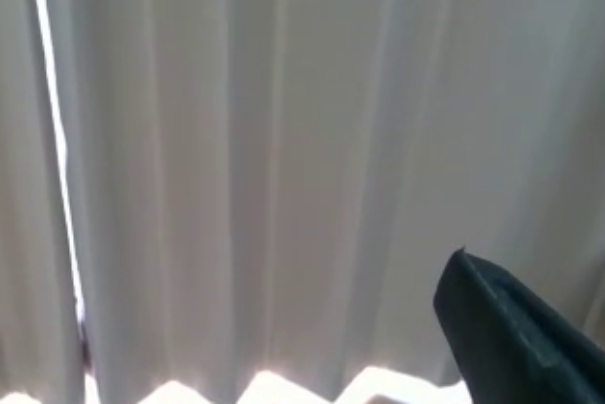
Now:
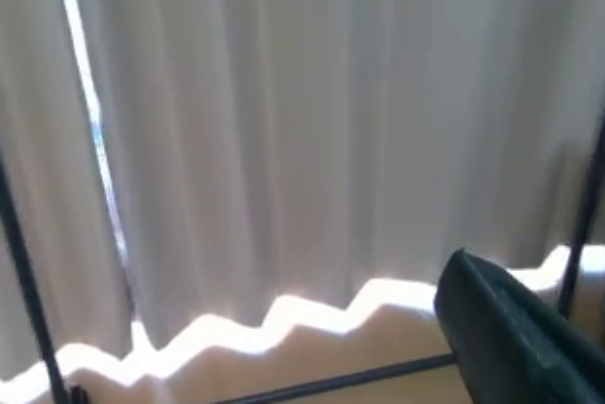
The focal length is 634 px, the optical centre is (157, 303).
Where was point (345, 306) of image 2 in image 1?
[333, 398]
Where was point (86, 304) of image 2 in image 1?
[34, 354]
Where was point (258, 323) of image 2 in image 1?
[230, 403]
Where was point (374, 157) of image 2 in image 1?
[389, 235]
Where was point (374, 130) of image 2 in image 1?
[393, 205]
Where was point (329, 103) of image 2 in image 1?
[345, 168]
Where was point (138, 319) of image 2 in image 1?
[93, 378]
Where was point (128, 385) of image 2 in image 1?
out of view
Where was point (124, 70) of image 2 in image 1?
[101, 100]
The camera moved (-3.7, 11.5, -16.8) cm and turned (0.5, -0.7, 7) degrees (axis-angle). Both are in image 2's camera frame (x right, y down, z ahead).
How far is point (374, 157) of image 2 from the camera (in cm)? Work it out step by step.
Same point in image 1: (389, 235)
Lens distortion: small
With the camera's turn undone = (389, 235) rotated by (-0.5, 0.7, -7) degrees = (388, 212)
Shift in y = 212 - 157 = 55 px
Pixels from centre = 212 - 303 = -91 px
Depth = (focal length · move down - pixels from centre · move ahead) / shift = (634 · 11.5 - (-91) · (-16.8)) / 55 = (7291 - 1528.8) / 55 = 5762.2 / 55 = 104.8 cm
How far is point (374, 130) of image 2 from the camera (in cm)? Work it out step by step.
Same point in image 1: (393, 205)
Lens distortion: small
With the camera's turn undone = (393, 205) rotated by (-0.5, 0.7, -7) degrees = (388, 182)
Shift in y = 182 - 130 = 52 px
Pixels from centre = 182 - 303 = -121 px
Depth = (focal length · move down - pixels from centre · move ahead) / shift = (634 · 11.5 - (-121) · (-16.8)) / 52 = (7291 - 2032.8) / 52 = 5258.2 / 52 = 101.1 cm
